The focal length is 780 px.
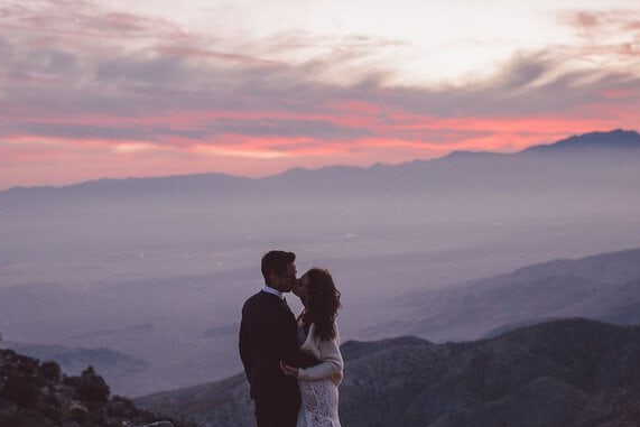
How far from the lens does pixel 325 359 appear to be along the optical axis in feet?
24.7

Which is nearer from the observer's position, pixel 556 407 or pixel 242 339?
pixel 242 339

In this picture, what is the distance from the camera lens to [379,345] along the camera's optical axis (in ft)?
190

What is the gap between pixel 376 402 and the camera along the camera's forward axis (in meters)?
47.9

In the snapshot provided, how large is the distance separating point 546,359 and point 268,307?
149ft

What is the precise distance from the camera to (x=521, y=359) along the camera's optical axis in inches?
1960

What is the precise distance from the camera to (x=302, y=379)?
7.50 m

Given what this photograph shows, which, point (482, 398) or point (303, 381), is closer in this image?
point (303, 381)

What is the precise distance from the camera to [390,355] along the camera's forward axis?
53.1 metres

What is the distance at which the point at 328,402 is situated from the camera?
7.63 meters

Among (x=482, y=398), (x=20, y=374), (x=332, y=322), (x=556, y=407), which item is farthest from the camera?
(x=482, y=398)

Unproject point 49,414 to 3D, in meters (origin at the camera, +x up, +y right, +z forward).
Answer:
(-4.86, -6.53, 18.61)

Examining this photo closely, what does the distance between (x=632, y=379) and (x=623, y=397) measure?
8424 millimetres

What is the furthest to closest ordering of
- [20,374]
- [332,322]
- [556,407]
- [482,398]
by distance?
[482,398], [556,407], [20,374], [332,322]

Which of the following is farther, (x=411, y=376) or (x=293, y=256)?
(x=411, y=376)

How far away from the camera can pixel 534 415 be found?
39073 millimetres

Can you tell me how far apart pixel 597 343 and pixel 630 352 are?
3.44 metres

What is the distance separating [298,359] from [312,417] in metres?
0.61

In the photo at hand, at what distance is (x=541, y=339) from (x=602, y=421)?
1893cm

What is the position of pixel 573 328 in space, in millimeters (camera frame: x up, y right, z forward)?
(-7765, 16912, 52674)

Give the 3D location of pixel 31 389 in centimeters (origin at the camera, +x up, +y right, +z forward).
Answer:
(-449, -734, 1959)

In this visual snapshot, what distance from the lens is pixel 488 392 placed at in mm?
46701

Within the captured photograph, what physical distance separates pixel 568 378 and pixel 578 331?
6780 millimetres
